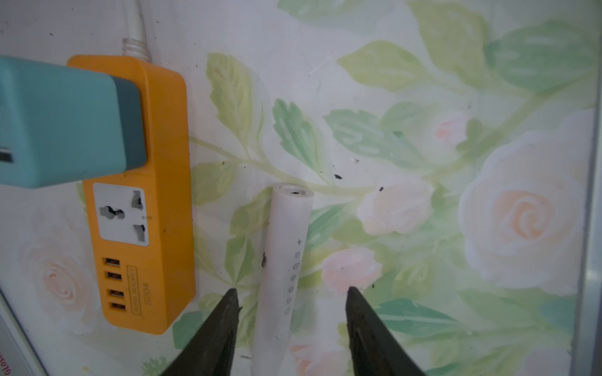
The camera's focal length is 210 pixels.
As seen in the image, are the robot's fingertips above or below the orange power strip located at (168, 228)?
Below.
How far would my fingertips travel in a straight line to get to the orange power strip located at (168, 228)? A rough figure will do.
9 centimetres.
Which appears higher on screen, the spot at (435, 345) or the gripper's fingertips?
The gripper's fingertips.
